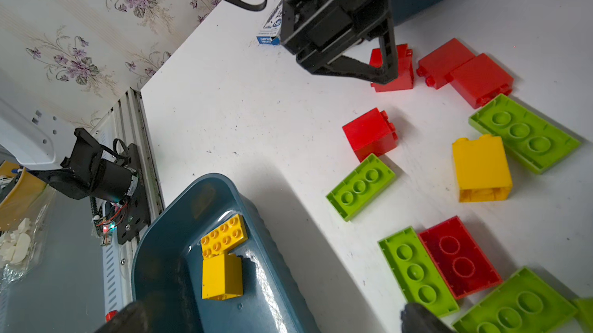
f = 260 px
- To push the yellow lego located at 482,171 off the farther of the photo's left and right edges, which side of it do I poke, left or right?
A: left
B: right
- B: right
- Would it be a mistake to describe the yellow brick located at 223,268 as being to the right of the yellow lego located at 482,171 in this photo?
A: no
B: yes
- B: yes
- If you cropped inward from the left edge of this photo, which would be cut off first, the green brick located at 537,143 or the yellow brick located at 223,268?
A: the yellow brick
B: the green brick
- A: the yellow brick
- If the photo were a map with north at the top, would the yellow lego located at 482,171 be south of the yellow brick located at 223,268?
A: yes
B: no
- B: no
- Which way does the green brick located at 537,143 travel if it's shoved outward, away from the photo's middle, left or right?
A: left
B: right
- B: right
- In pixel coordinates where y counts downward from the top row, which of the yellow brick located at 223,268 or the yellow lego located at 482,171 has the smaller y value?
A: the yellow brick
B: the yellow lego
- B: the yellow lego
